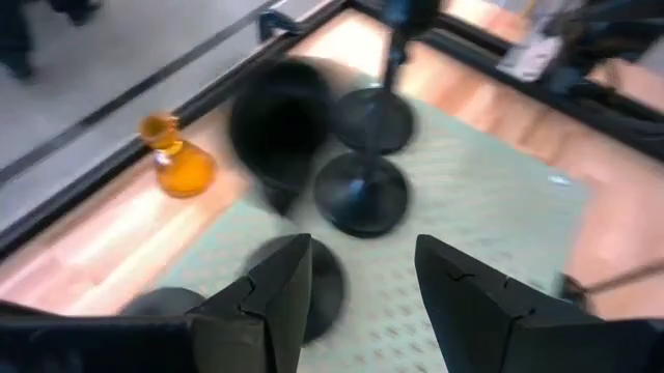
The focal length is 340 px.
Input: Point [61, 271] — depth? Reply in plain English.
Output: Roughly 34.8cm from the viewpoint.
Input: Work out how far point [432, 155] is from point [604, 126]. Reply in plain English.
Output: 36.0cm
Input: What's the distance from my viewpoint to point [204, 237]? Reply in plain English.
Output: I'd say 22.7cm.
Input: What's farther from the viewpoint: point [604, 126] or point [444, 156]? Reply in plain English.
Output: The more distant is point [604, 126].
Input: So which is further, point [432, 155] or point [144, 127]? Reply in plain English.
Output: Point [144, 127] is further.
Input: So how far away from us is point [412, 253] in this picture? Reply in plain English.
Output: It's roughly 22.7cm from the lens.
